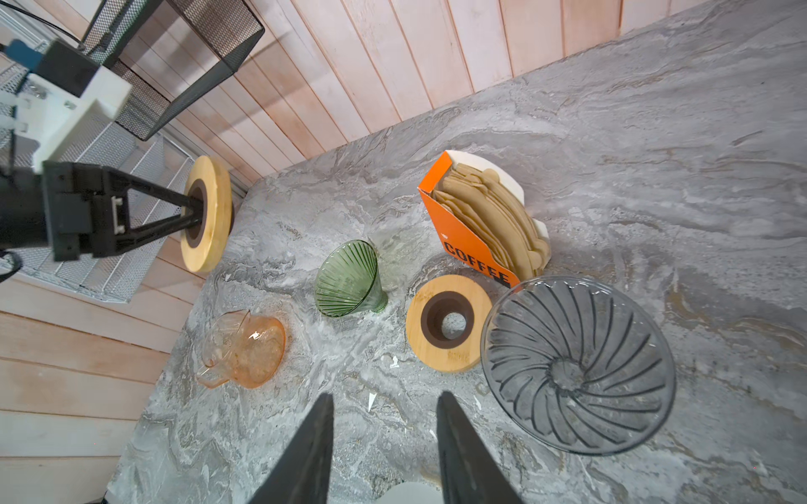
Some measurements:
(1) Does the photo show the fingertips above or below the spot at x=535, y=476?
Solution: above
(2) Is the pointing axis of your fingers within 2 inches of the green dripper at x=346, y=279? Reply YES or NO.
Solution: NO
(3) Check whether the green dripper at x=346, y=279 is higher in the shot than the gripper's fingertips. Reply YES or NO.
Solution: YES
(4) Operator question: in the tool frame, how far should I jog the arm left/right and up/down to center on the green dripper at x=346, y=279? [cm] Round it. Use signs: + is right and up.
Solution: [-5, -12]
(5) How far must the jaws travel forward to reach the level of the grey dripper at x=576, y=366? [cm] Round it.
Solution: 11
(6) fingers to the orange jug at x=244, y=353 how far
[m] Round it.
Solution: 0.40
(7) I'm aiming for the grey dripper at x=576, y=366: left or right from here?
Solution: right
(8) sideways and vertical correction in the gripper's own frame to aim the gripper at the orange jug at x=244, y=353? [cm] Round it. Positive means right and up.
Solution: [-20, -24]
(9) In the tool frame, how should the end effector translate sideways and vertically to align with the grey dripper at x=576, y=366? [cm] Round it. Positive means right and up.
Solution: [17, -11]
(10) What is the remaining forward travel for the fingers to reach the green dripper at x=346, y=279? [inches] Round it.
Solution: 10
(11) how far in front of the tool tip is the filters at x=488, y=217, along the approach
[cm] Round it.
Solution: 20
